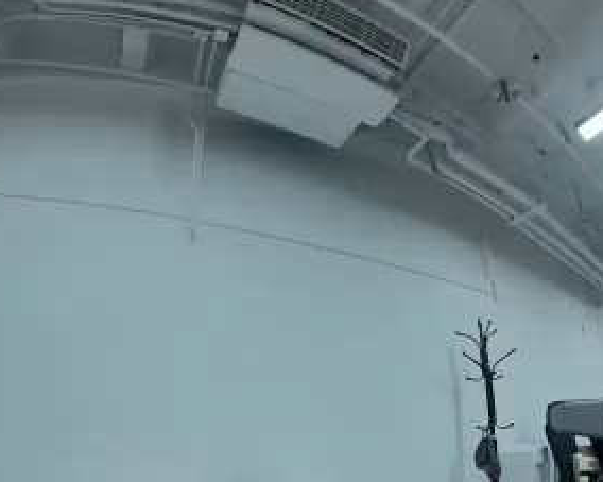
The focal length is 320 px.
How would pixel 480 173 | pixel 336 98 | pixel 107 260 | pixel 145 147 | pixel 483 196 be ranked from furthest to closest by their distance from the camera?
1. pixel 483 196
2. pixel 480 173
3. pixel 336 98
4. pixel 145 147
5. pixel 107 260

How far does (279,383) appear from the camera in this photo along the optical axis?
1.420 metres

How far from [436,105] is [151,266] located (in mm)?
2360

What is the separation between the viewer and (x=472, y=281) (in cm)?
266.7

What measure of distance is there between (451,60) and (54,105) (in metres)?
2.811

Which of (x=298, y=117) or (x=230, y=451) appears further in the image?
(x=298, y=117)

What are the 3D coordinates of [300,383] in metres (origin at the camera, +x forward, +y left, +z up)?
(1.473, -0.009, -0.692)

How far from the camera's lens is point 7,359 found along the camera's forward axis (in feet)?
2.947

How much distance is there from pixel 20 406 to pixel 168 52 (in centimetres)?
227.4

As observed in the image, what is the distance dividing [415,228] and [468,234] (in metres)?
0.786

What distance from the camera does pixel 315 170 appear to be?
2.300 meters

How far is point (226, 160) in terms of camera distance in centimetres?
196.3

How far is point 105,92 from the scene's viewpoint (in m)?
1.813

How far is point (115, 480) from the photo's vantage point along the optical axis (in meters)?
0.872

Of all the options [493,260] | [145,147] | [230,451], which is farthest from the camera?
[493,260]

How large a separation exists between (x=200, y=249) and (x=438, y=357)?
5.527 ft

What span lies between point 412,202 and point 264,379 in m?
1.971

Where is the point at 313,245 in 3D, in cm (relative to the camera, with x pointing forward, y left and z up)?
(195.1, -7.0, -2.3)

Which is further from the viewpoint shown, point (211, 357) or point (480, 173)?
point (480, 173)

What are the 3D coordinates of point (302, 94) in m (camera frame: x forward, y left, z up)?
(1.905, -0.021, 0.859)

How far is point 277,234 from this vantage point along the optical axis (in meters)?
1.858

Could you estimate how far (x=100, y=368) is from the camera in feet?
3.521

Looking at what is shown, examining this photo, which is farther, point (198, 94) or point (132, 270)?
point (198, 94)
